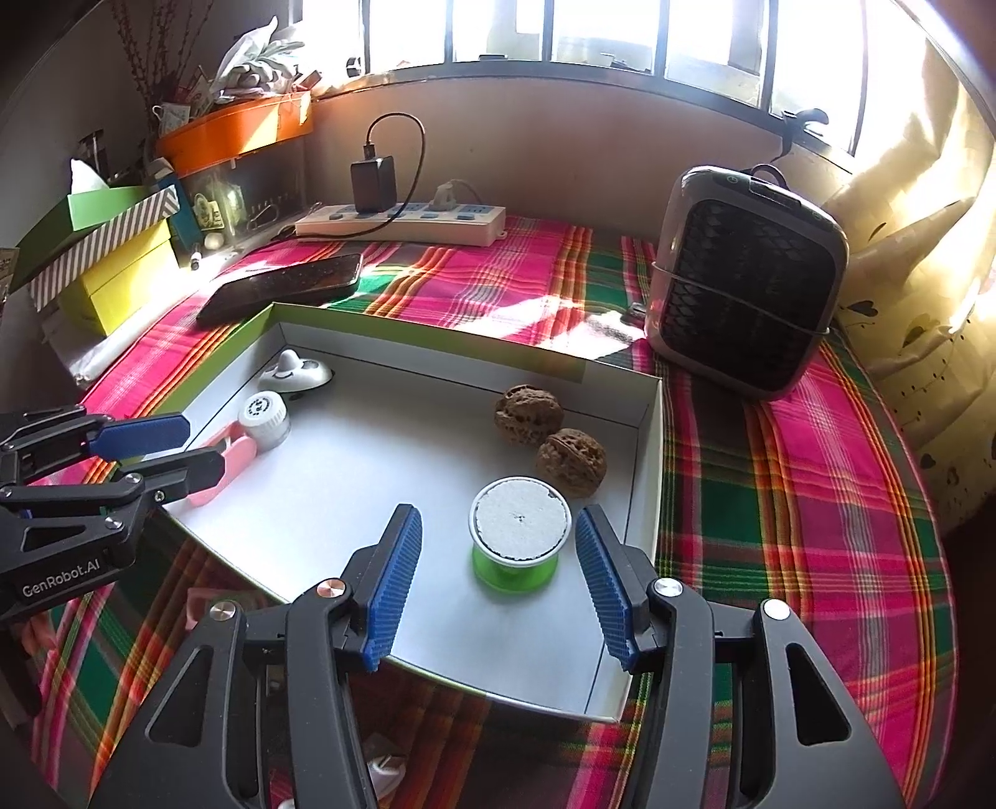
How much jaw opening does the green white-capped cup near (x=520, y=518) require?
0.031 m

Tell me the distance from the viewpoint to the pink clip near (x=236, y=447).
0.156 m

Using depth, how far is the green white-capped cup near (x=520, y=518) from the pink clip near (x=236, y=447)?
0.140 m

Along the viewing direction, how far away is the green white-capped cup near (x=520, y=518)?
0.122 m

